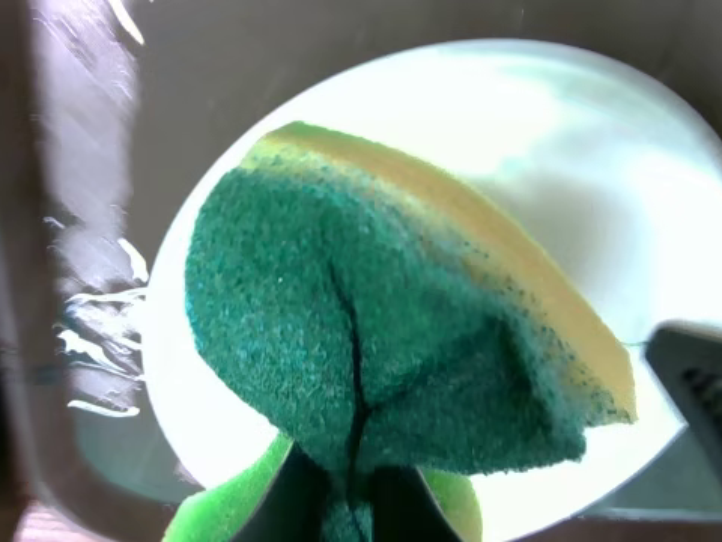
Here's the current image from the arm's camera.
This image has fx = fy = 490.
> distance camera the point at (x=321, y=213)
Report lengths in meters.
approximately 0.073 meters
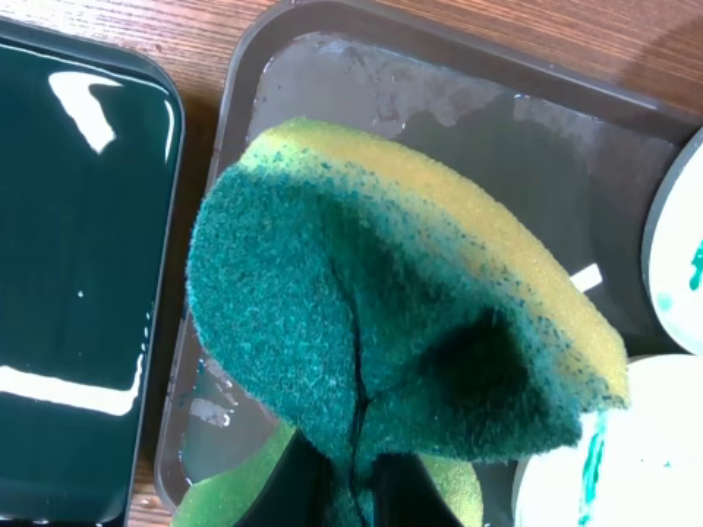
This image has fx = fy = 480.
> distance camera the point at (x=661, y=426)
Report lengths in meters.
approximately 0.317 meters
